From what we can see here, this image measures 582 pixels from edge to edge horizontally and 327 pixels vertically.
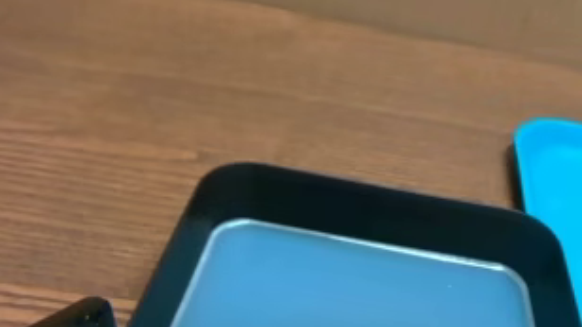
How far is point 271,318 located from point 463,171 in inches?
7.39

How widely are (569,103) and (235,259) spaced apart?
356mm

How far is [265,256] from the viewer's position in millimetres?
329

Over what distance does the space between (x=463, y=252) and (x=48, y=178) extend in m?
0.234

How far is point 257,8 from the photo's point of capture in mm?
600

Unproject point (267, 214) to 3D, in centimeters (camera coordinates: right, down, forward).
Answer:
(-1.1, 2.7, 34.4)

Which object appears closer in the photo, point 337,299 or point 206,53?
point 337,299

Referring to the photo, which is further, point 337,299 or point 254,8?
point 254,8

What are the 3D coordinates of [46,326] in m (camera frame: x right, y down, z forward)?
(-0.031, 0.021, 0.090)

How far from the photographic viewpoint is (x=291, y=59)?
52.6 cm

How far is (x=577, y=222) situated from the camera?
38.0 centimetres

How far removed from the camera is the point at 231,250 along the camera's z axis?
33.1 centimetres

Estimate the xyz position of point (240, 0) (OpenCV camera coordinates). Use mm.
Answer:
(-47, -161, 618)

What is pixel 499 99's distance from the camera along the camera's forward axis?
513 millimetres

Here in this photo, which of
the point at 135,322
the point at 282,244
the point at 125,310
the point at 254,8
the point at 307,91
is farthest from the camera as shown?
the point at 254,8

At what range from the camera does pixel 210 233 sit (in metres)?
0.337

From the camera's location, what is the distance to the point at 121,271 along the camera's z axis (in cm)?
32.4

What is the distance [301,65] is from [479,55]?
0.619 ft

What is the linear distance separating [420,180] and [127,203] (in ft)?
0.587

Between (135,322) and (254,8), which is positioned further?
(254,8)

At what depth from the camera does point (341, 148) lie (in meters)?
0.428

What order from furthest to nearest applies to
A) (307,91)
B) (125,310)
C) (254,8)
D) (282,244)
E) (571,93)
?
1. (254,8)
2. (571,93)
3. (307,91)
4. (282,244)
5. (125,310)

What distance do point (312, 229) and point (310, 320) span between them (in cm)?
5.9
